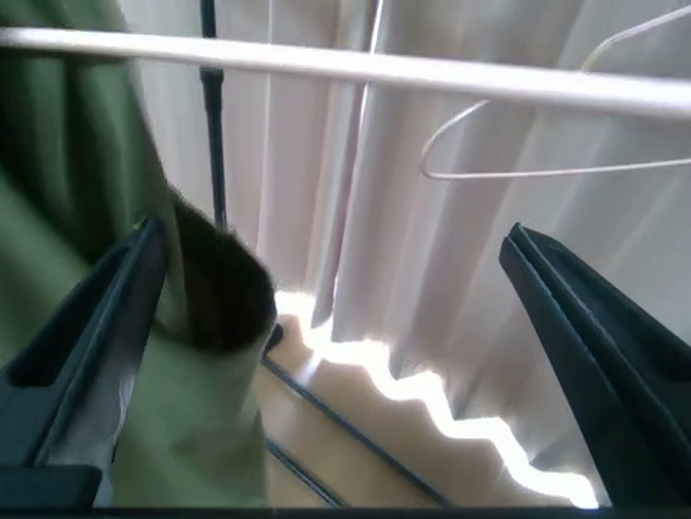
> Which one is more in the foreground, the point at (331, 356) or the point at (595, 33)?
The point at (595, 33), by the look of it.
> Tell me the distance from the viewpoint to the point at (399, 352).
It's 102.6 cm away.
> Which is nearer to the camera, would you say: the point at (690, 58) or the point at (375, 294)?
The point at (690, 58) is nearer the lens.
